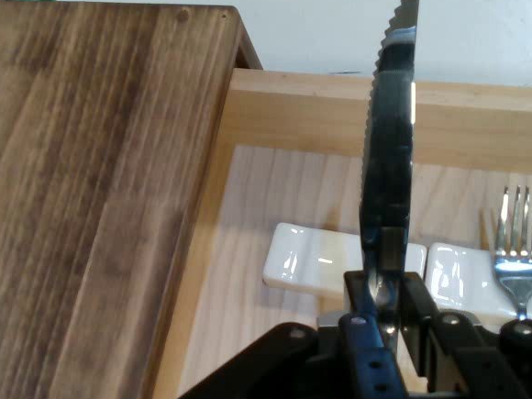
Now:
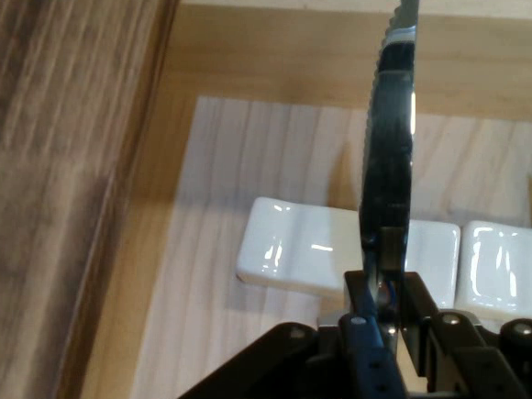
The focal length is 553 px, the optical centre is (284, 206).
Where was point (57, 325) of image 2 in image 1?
[151, 306]
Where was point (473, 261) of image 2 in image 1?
[435, 273]
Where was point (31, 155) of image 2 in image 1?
[132, 195]
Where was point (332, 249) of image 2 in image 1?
[333, 262]
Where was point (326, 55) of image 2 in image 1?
[330, 123]
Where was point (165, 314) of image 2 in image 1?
[209, 308]
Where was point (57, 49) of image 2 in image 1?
[148, 124]
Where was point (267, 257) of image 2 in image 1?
[285, 266]
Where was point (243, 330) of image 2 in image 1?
[267, 321]
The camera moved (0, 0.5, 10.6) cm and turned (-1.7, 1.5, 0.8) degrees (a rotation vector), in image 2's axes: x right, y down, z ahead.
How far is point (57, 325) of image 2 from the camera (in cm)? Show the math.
Match in image 1: (151, 306)
Lens distortion: small
Corrected for the turn = (151, 306) rotated by (1.7, -1.5, -0.8) degrees = (138, 292)
Shift in x = 138 - 57 = 81 px
Pixels from centre = 138 - 284 = -146 px
Depth = (focal length × move right - pixels from centre × move ahead) / shift = (553 × 0 - (-146) × 10.6) / 81 = (0 - (-1547.6)) / 81 = 1547.6 / 81 = 19.1 cm
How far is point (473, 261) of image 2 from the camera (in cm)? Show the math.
Match in image 1: (435, 273)
Lens distortion: small
Corrected for the turn = (435, 273) rotated by (1.7, -1.5, -0.8) degrees = (420, 254)
Shift in x = 420 - 473 = -53 px
Pixels from centre = 420 - 284 = 136 px
Depth = (focal length × move right - pixels from centre × move ahead) / shift = (553 × 0 - 136 × 10.6) / (-53) = (0 - 1441.6) / (-53) = -1441.6 / (-53) = 27.2 cm
